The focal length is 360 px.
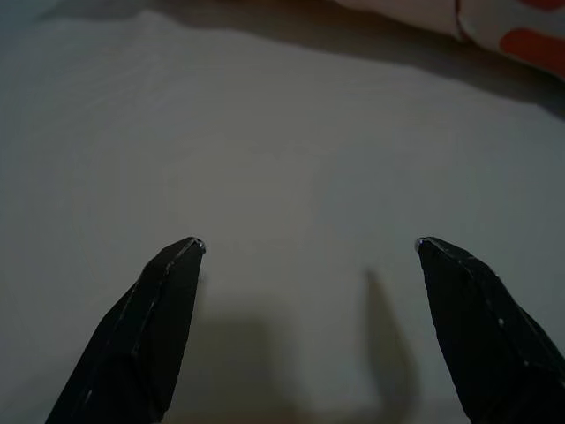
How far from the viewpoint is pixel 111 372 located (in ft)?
0.21

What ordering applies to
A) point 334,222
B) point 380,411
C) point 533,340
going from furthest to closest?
point 334,222, point 380,411, point 533,340

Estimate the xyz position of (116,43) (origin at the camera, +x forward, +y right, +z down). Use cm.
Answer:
(26.2, -12.4, -12.3)

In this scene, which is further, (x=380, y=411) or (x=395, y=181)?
(x=395, y=181)

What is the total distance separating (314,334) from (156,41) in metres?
0.23

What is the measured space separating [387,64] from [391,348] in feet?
0.51

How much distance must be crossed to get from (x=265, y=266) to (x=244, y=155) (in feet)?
0.21

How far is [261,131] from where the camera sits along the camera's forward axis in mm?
199

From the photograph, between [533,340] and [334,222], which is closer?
[533,340]

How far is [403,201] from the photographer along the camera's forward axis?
16.6cm

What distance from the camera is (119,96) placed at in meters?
0.23

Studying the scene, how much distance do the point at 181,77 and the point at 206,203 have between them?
0.10 metres

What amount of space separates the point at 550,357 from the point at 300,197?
122 mm

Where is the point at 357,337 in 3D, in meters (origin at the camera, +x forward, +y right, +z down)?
(0.140, 0.027, 0.049)

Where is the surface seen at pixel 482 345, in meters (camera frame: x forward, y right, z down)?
(0.074, 0.040, 0.028)

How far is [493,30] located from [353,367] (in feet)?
0.54

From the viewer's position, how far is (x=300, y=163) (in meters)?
0.18

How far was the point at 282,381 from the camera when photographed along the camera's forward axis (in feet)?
0.45

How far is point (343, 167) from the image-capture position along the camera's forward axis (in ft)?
0.59

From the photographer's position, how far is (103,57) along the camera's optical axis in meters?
0.26

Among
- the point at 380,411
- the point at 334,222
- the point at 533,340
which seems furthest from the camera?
the point at 334,222

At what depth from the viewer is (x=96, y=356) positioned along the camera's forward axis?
0.211ft
